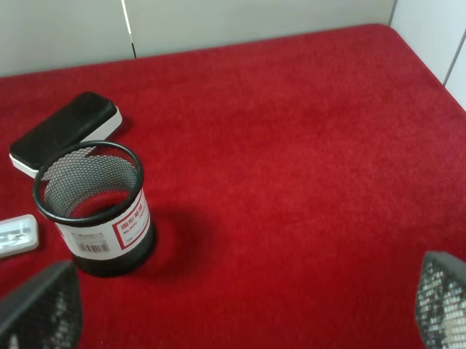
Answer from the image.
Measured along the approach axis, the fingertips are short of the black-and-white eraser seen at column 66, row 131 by 38.1 cm.
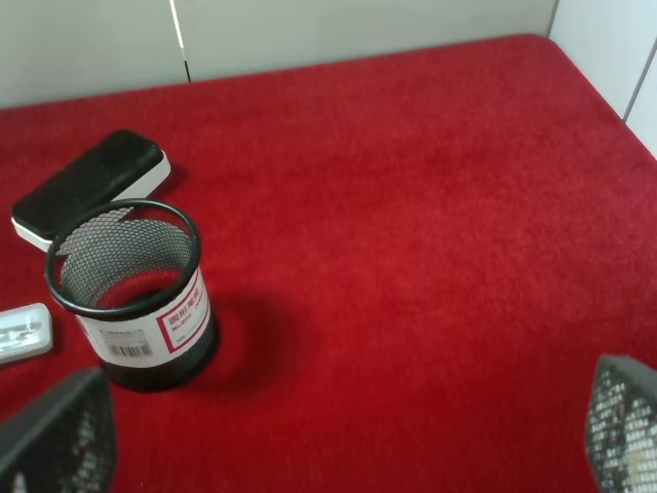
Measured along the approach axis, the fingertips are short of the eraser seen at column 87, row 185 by 38.1 cm.
